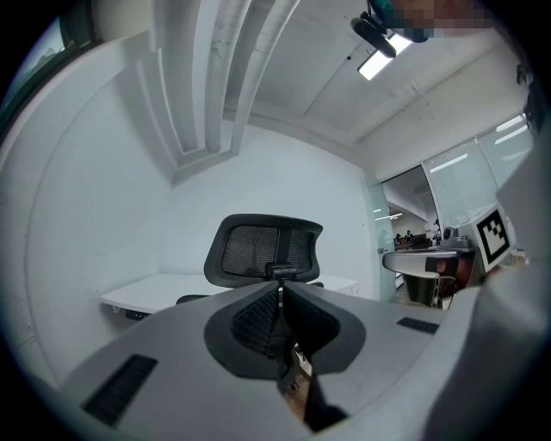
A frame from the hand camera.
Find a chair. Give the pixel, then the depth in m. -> (265,245), 0.31 m
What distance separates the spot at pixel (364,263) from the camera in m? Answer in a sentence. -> By my estimate, the spot at pixel (364,263) is 1.60 m from the camera.
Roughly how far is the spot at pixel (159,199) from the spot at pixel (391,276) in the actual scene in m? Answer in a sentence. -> The spot at pixel (159,199) and the spot at pixel (391,276) are 3.42 m apart.
